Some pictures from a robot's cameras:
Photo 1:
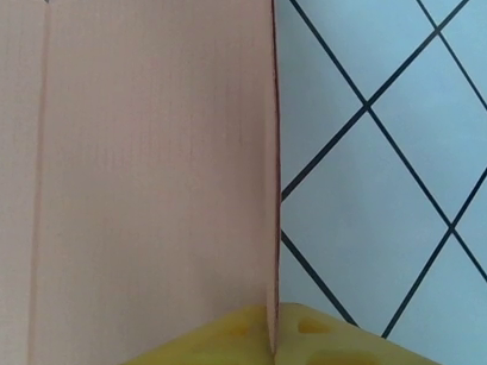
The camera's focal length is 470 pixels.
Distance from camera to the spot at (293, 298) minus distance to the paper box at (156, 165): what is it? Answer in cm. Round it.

8

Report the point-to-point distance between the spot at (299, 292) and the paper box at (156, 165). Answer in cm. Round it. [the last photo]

12

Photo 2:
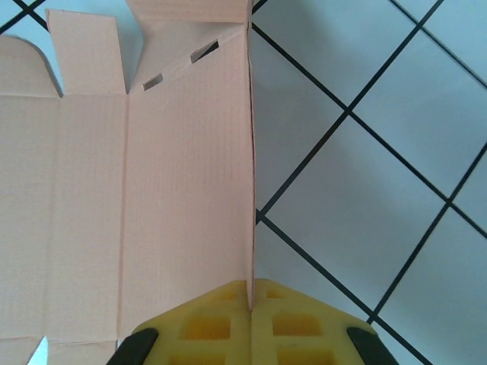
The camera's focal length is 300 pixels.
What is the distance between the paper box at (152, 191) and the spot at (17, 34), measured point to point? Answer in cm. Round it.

14

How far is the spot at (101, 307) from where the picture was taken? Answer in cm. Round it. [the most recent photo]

17

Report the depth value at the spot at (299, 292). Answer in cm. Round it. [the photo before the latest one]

24

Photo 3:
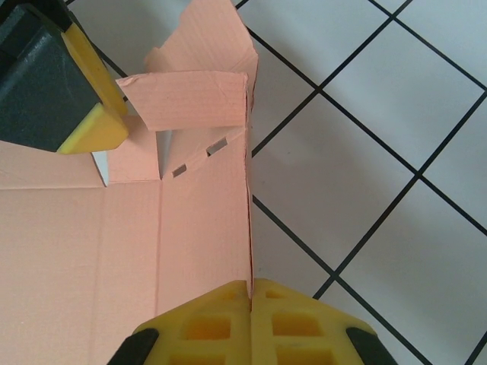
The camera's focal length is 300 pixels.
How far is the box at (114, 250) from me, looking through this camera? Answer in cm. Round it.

19

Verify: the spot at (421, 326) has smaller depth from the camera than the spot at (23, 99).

nope

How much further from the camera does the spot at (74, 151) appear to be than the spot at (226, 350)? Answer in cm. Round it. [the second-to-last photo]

12

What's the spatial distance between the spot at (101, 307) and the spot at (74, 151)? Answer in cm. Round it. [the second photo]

9

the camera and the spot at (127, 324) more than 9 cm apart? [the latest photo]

yep

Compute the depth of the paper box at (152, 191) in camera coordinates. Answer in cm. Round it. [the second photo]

17

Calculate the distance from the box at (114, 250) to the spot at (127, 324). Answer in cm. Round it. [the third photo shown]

5

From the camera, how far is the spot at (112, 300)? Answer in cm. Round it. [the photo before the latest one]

17

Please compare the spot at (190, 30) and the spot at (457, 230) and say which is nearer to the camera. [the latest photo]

spot at (190, 30)

